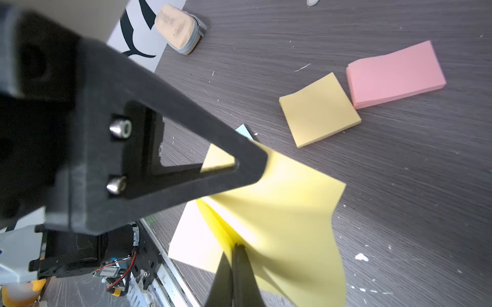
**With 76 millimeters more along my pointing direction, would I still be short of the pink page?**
yes

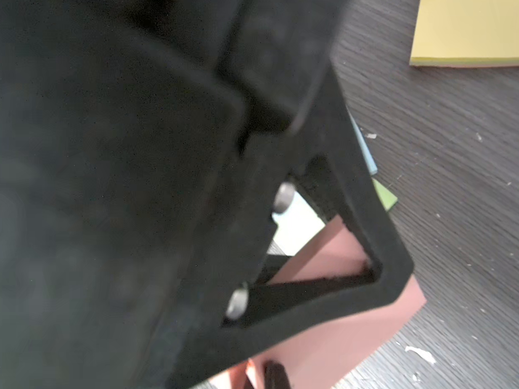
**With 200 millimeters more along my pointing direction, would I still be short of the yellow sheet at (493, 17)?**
no

